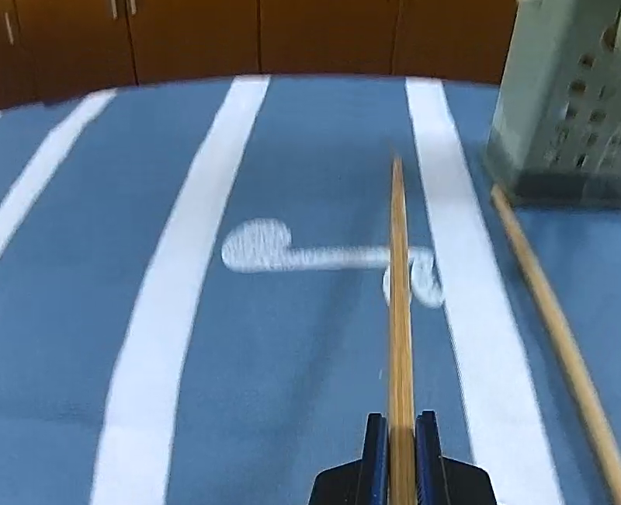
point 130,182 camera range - 264 mm
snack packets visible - no
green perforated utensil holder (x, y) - 618,91
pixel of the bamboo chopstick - 400,301
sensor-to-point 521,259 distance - 206 mm
